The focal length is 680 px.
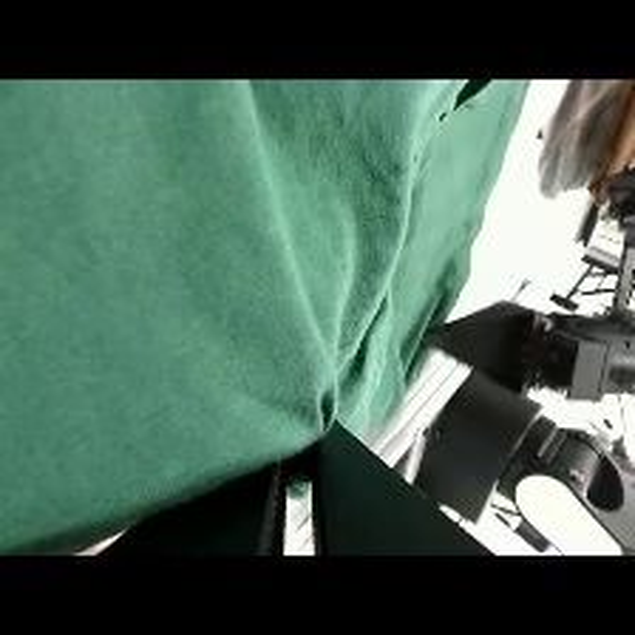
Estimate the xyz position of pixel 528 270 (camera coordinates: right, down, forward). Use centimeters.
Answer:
(25.0, -6.2, 73.0)

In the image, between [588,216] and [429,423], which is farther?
[588,216]

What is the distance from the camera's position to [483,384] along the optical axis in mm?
617

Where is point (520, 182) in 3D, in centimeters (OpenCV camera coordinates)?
(18.4, -12.0, 56.0)

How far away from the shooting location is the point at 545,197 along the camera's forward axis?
64.1 cm

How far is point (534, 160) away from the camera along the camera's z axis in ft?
1.83

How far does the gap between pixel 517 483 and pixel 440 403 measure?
0.300 ft

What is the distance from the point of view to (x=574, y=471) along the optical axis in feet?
1.83

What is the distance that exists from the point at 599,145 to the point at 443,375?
29.1cm

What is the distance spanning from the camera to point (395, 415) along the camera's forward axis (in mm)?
557

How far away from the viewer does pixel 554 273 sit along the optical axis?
856mm

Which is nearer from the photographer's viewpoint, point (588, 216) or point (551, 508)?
point (551, 508)

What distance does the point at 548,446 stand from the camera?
0.59 m

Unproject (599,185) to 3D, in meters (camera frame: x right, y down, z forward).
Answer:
(0.324, -0.153, 0.726)

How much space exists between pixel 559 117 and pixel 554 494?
307mm

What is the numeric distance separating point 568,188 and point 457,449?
29.7 cm

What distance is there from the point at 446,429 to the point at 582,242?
46.3cm

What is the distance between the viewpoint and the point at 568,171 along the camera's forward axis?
66.0 cm

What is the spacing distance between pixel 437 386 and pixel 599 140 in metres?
0.30

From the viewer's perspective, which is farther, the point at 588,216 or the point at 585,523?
the point at 588,216

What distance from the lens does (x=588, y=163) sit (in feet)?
2.27
